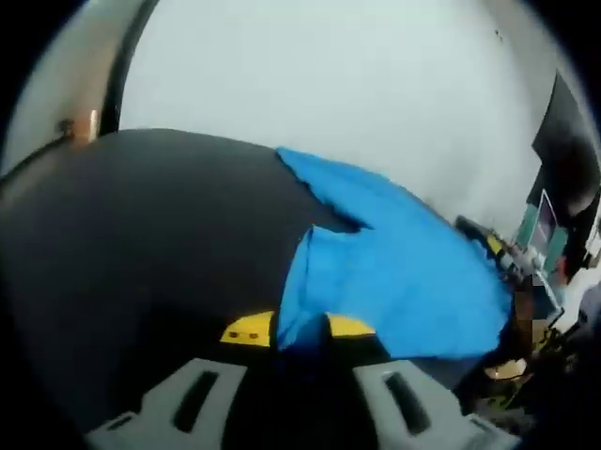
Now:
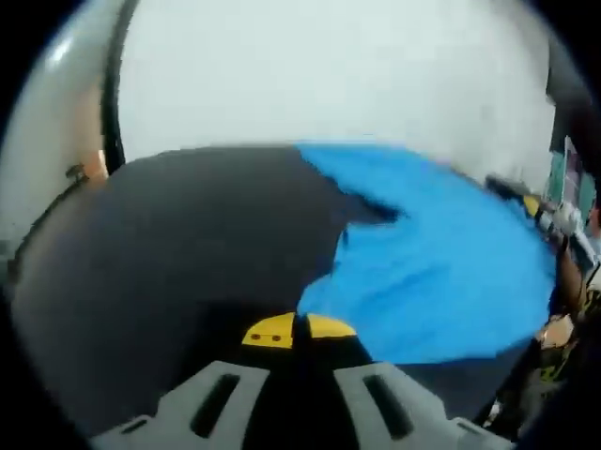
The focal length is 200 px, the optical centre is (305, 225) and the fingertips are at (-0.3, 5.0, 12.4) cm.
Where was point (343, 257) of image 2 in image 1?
[308, 258]
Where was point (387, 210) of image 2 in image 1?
[354, 221]
